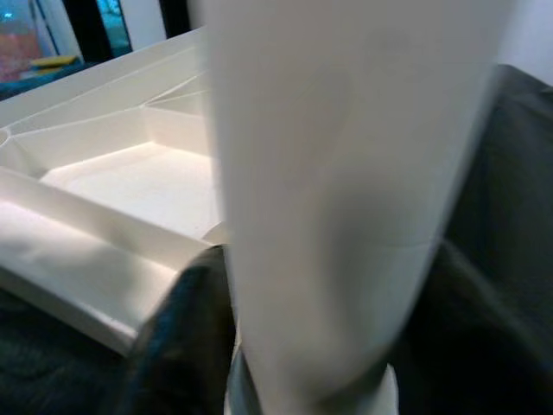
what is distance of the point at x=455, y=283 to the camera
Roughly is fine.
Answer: Depth: 0.06m.
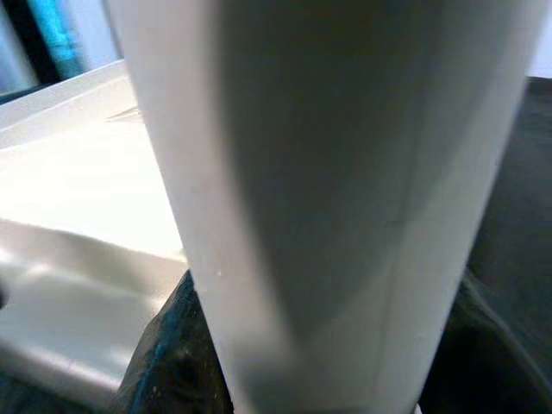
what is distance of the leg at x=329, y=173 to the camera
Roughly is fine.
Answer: Depth: 0.05m.
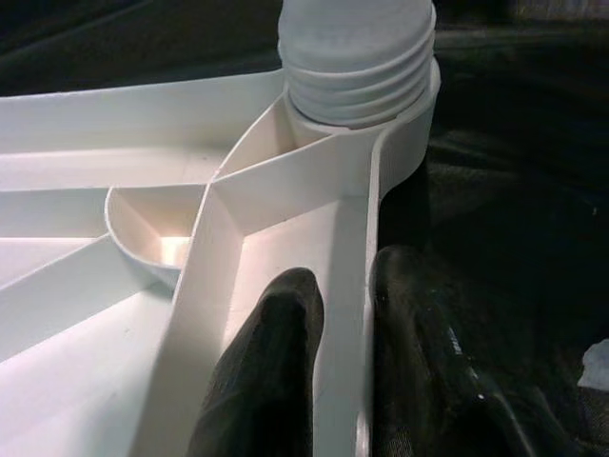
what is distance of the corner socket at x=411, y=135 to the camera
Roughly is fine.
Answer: Depth: 0.14m.
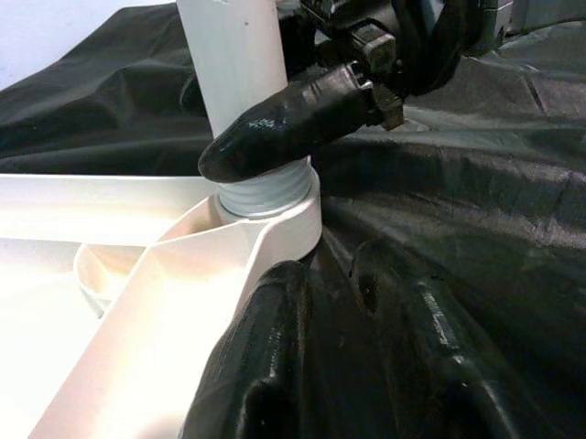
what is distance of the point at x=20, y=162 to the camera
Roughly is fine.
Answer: Depth: 0.28m.
